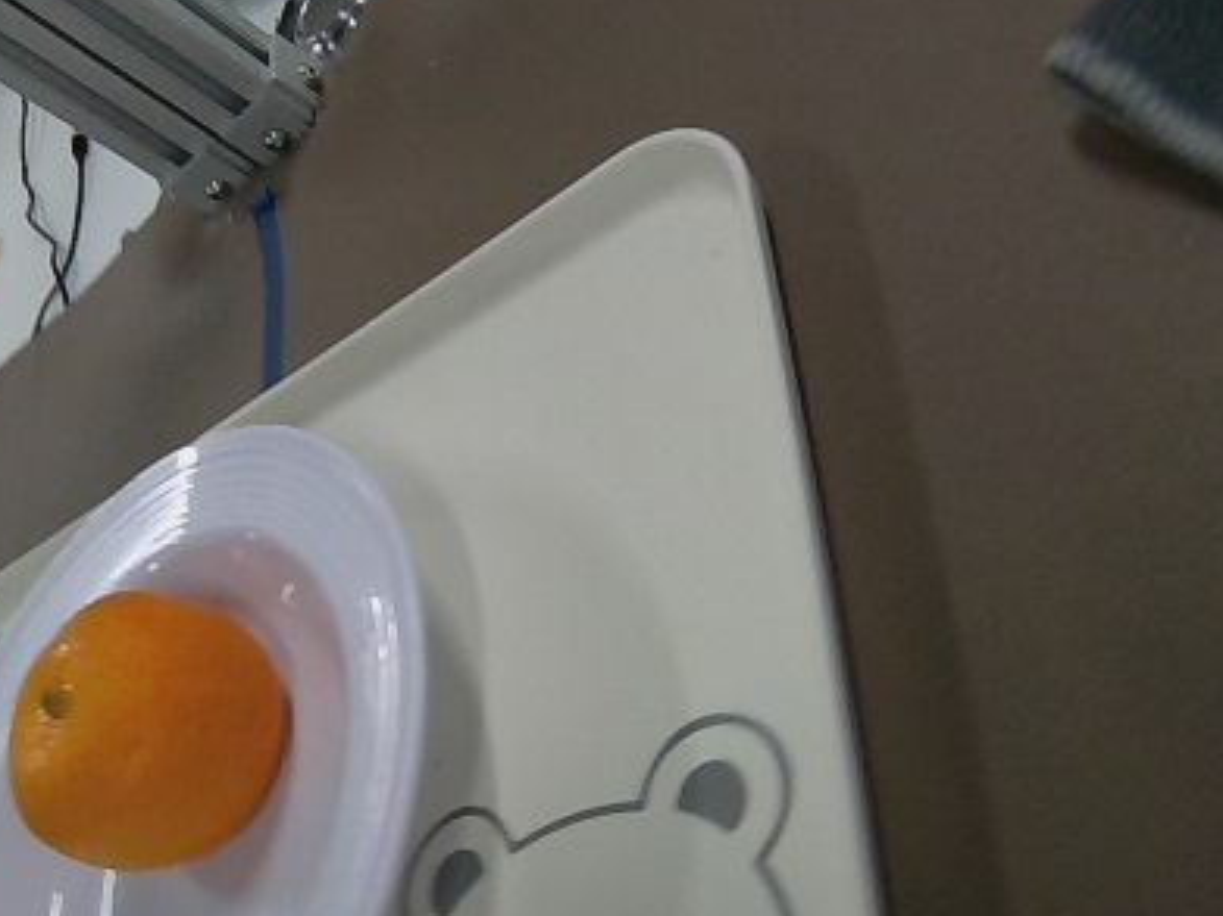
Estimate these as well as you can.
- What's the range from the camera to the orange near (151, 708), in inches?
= 12.9
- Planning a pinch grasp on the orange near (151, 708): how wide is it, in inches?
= 2.4
